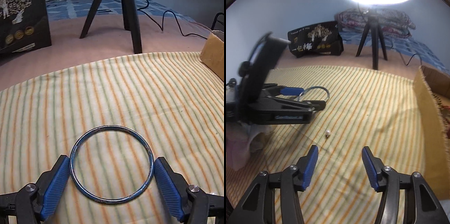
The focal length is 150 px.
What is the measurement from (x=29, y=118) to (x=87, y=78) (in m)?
0.083

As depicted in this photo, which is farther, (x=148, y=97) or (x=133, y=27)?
(x=133, y=27)

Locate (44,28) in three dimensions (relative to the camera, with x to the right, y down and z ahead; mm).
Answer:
(-120, -152, 216)

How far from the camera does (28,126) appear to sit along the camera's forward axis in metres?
0.132

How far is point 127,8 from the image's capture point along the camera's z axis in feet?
0.649

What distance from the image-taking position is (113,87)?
16.9cm

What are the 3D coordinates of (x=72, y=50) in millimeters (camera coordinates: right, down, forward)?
(-66, -105, 232)

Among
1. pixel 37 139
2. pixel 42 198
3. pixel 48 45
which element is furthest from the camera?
pixel 48 45

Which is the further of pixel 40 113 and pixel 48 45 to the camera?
pixel 48 45

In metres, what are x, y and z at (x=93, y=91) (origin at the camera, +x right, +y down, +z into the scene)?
(-0.020, -0.023, 0.163)

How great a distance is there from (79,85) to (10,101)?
0.090 metres

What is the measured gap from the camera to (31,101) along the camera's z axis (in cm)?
15.1

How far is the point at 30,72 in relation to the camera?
0.630 feet

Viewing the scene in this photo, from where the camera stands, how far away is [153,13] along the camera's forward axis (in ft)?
1.563

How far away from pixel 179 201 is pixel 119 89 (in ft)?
0.425

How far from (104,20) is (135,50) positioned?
18.7 centimetres

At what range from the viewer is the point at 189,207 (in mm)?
59

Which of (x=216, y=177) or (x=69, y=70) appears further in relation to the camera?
(x=69, y=70)

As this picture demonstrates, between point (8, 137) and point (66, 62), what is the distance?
138mm

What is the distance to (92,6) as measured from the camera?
0.224 metres

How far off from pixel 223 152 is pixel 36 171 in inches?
7.21

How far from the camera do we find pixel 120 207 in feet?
0.304

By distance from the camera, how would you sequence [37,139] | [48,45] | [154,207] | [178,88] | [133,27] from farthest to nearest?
[48,45] > [133,27] > [178,88] > [37,139] > [154,207]
